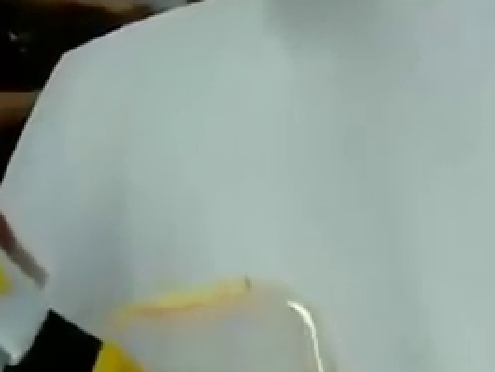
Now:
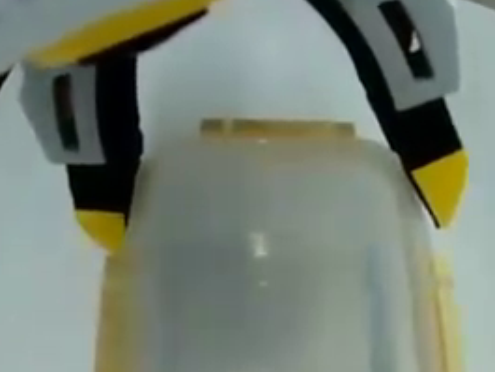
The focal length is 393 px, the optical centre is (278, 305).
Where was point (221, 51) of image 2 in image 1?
[176, 81]
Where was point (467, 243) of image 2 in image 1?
[387, 189]
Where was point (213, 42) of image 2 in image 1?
[171, 74]
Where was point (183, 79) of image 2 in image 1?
[147, 111]
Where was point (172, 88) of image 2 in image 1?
[139, 121]
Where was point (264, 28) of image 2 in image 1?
[211, 53]
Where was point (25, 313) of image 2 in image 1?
hidden
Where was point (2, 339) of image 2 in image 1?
hidden
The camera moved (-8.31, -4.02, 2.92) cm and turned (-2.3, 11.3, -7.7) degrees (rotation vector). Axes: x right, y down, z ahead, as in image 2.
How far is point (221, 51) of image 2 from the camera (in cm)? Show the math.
Match in image 1: (176, 81)
Lens distortion: too large to triangulate
Depth by eye ≈ 26.5 cm
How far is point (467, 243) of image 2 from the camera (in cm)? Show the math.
Match in image 1: (387, 189)
Lens distortion: too large to triangulate
Depth by eye ≈ 21.8 cm
